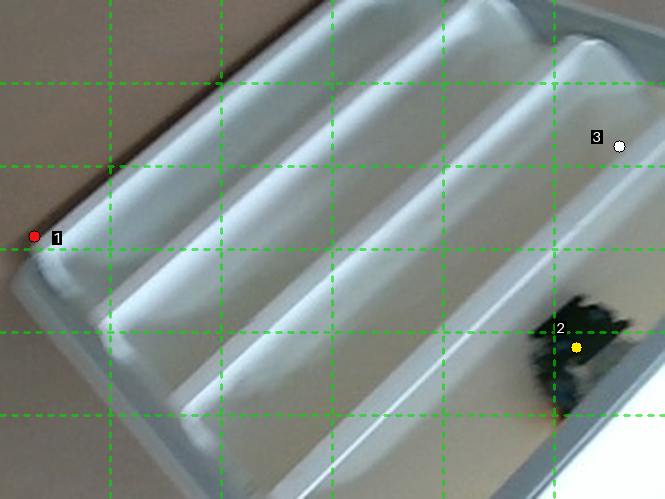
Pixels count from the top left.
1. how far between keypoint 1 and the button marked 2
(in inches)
10.7 in.
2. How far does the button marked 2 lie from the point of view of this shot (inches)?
14.0 in.
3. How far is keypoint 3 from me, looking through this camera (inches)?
16.3 in.
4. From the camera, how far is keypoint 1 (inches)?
17.5 in.
